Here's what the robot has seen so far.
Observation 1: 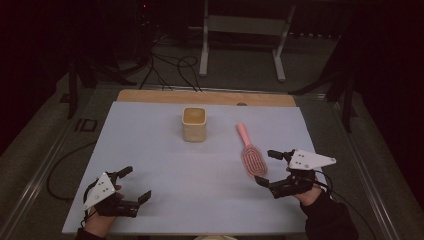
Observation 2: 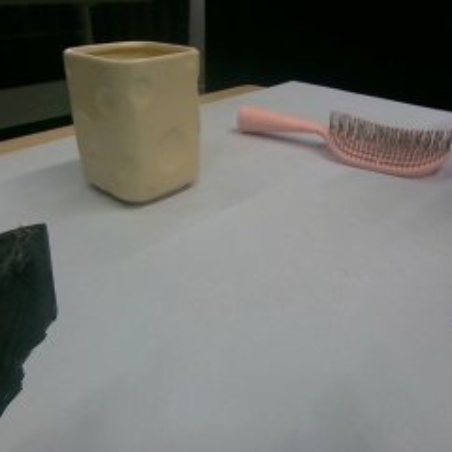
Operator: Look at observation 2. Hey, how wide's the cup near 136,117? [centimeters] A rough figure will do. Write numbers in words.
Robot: Ten centimetres.
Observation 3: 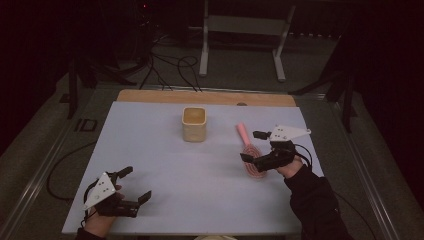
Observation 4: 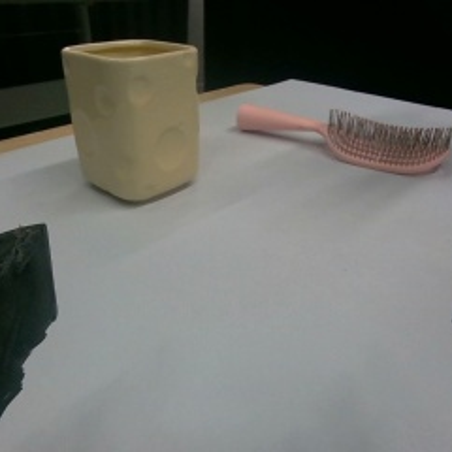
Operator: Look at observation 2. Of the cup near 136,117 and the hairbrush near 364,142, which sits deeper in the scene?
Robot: The hairbrush.
